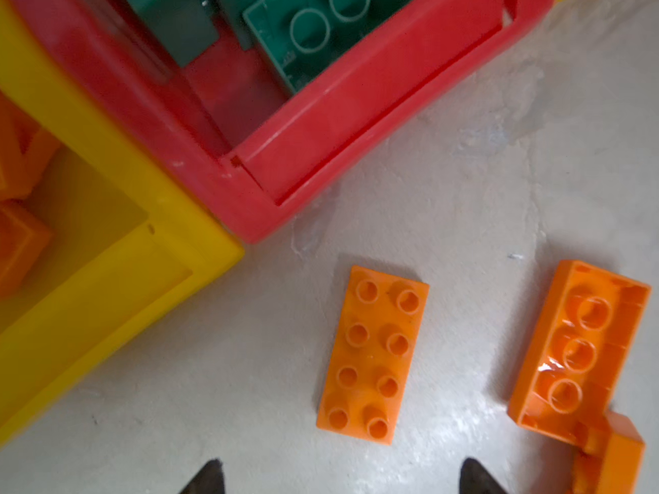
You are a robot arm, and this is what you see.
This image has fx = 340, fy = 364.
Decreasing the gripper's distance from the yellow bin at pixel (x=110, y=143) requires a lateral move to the left.
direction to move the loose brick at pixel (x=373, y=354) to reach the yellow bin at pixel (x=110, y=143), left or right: left
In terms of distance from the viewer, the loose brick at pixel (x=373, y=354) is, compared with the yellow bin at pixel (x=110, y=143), farther.
